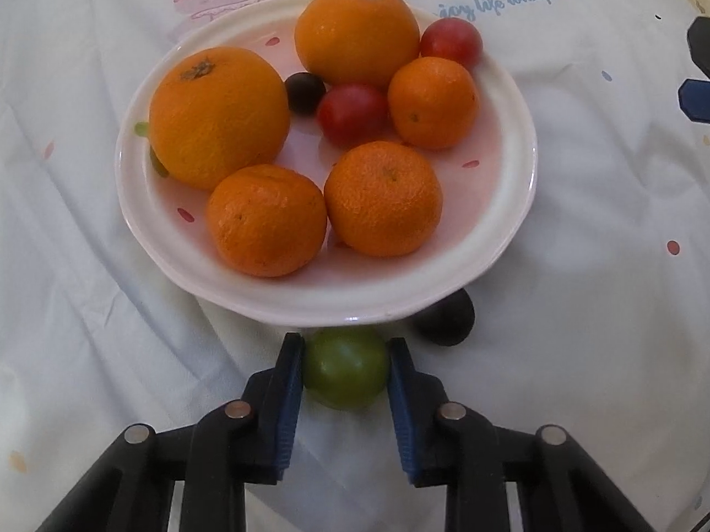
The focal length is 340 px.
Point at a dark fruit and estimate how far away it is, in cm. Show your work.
Location: (444, 324)
Endpoints: (422, 337), (473, 308)
Apparent size = √((473 - 422)² + (337 - 308)²) = 59 px
Real size ≈ 2.2 cm
Distance = focal length · real size / apparent size = 340 · 2.2 / 59 = 12.7 cm
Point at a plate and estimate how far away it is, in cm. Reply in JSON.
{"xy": [486, 177], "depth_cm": 14.1}
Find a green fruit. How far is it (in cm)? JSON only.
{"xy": [346, 365], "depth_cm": 10.5}
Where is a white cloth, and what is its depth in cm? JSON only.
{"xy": [88, 331], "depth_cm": 11.1}
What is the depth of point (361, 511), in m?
0.10
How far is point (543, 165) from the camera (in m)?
0.15
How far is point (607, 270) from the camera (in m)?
0.13
